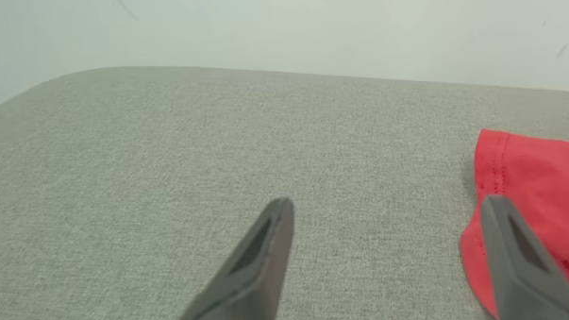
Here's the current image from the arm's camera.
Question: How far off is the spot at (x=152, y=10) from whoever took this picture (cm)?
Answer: 66.9 cm.

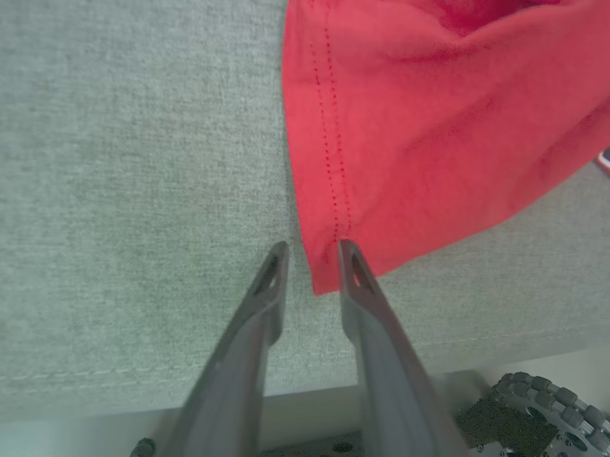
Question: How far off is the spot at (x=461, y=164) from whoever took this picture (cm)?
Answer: 12.7 cm.

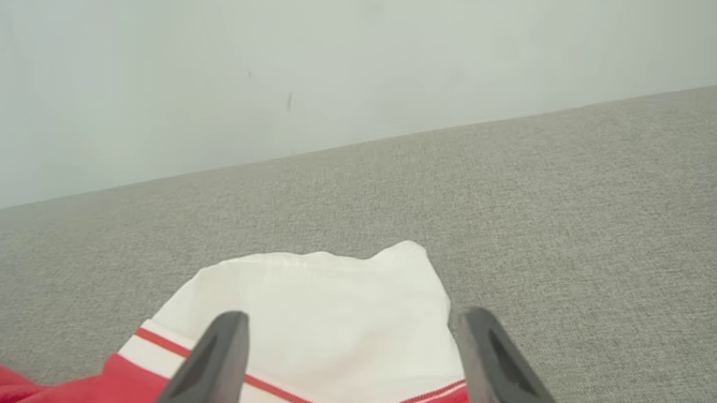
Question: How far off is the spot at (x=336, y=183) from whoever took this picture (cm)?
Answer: 37.2 cm.

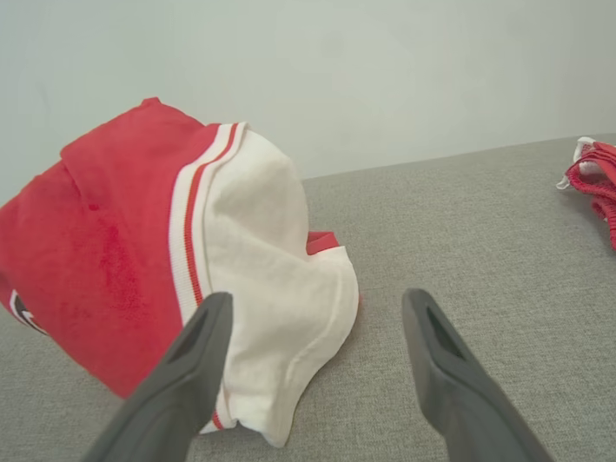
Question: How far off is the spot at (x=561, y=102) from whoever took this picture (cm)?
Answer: 60.3 cm.

